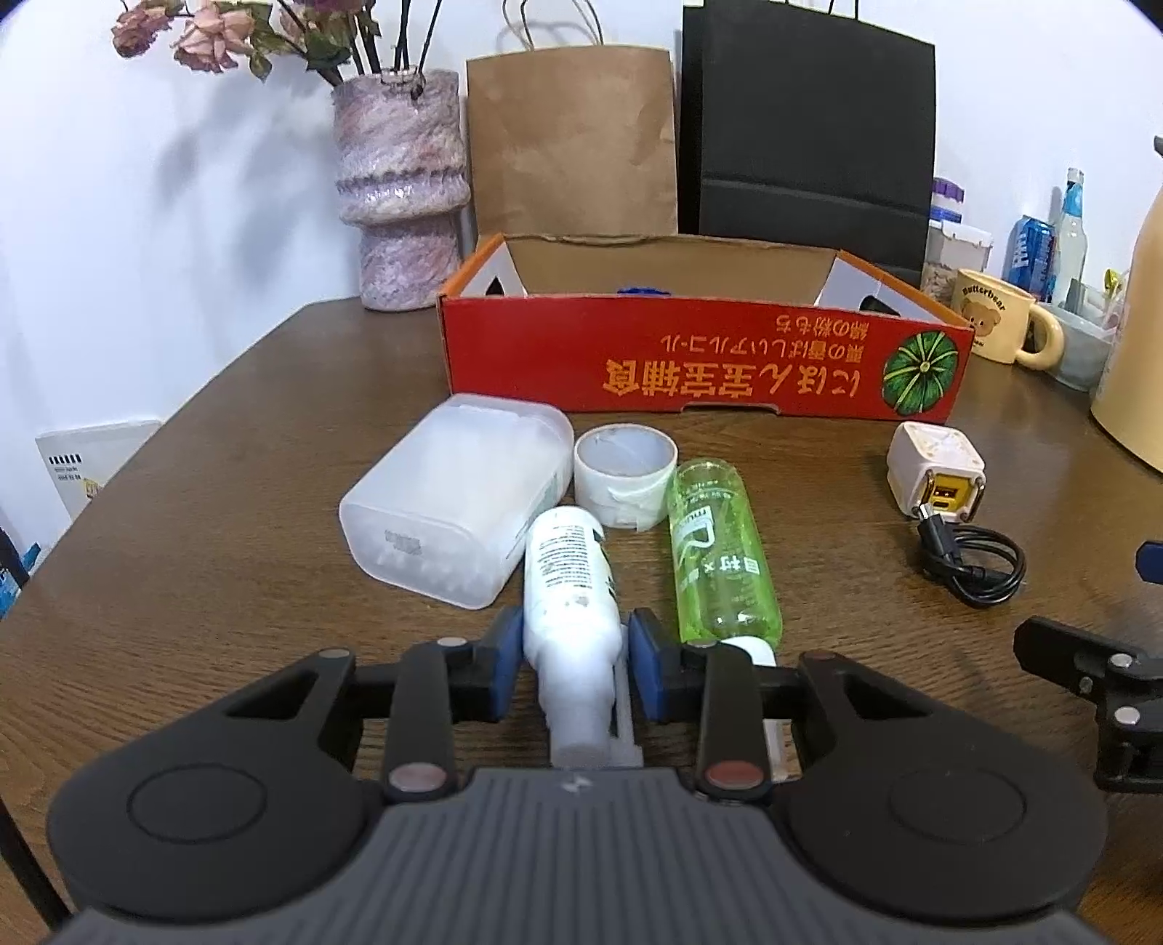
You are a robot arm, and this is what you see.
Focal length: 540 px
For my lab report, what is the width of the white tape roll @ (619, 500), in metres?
0.038 metres
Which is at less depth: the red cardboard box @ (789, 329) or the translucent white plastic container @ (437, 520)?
the translucent white plastic container
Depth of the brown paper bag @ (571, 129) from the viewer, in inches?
17.4 inches
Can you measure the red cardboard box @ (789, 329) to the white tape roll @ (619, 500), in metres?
0.147 metres
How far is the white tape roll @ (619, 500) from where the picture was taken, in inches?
8.5 inches
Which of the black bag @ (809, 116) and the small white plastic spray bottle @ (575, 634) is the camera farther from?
the black bag
